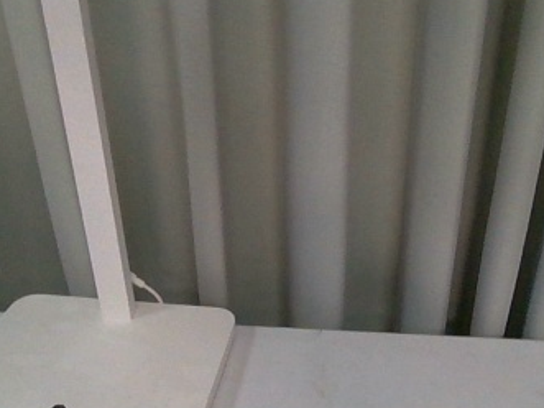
more remote of the point at (536,387) and the point at (130,135): point at (130,135)
more remote of the point at (272,30) and the point at (41,262): point at (41,262)
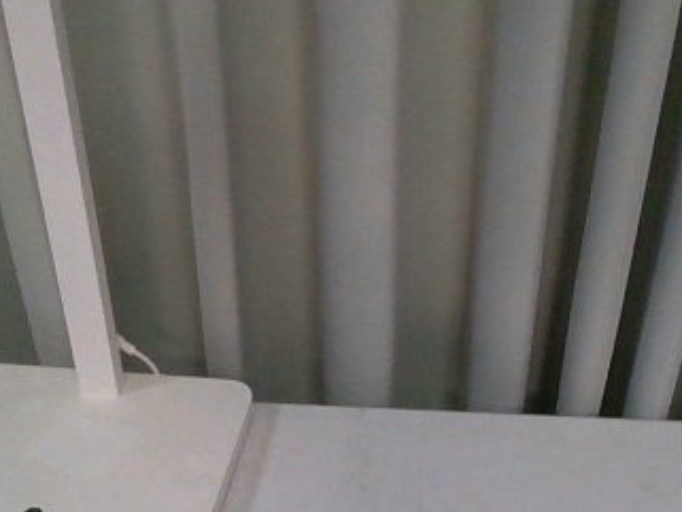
more remote of the point at (134,364) and the slim white stem near (32,96): point at (134,364)
more remote of the point at (415,185) and the point at (281,502): point at (415,185)
